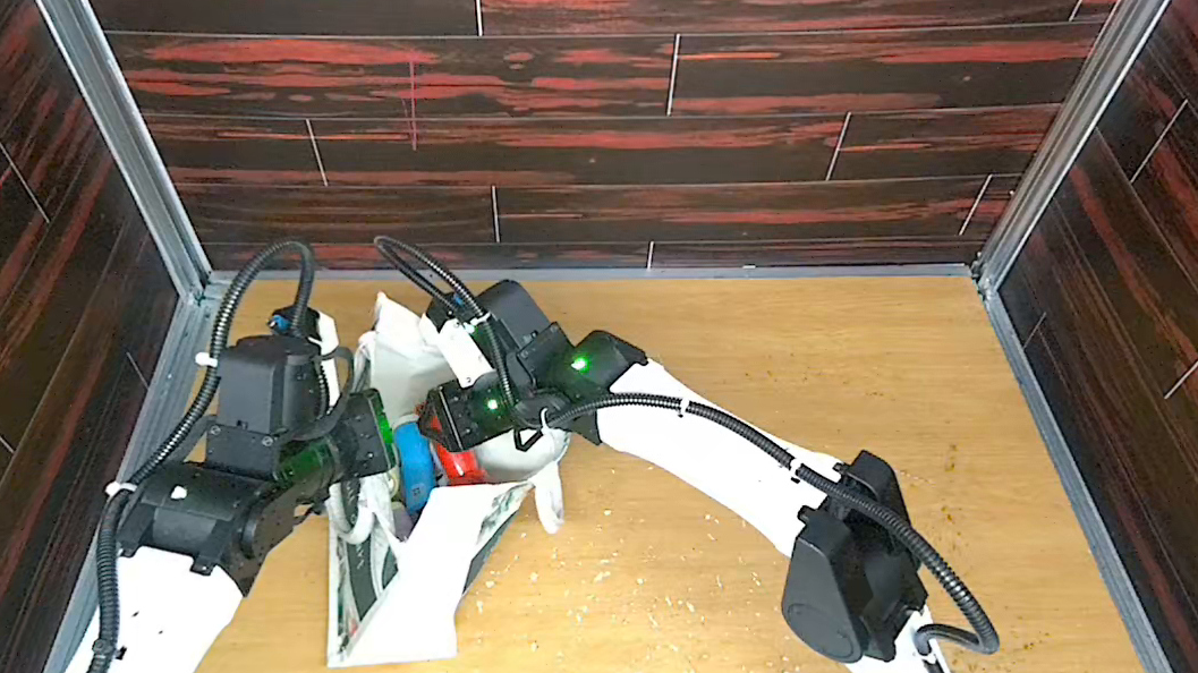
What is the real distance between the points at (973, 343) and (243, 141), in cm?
101.6
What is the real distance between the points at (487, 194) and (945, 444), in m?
0.673
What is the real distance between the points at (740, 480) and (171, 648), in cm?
36.5
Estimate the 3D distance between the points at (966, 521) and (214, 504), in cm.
84.4
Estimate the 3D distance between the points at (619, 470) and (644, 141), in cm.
41.1
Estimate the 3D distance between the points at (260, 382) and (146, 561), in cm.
12.4
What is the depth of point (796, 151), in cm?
106.8
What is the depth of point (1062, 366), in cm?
108.9
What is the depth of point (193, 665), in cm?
47.6
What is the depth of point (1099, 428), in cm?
101.1
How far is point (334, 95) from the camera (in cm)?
100.0
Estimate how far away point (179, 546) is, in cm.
48.1
